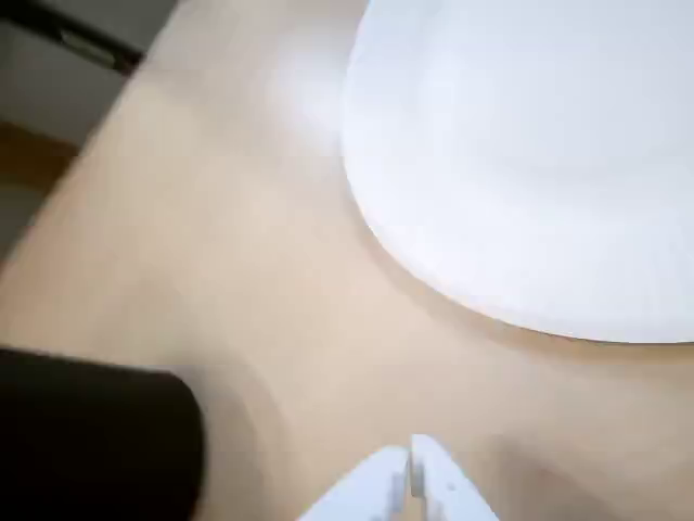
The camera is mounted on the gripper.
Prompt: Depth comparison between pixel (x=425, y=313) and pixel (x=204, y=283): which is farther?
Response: pixel (x=204, y=283)

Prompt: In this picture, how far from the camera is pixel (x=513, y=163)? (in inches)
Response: about 4.7 in

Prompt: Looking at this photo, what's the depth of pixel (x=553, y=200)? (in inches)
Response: about 4.4 in

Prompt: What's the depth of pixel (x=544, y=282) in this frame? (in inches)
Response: about 4.3 in

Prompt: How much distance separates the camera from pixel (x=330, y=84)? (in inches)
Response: about 6.5 in

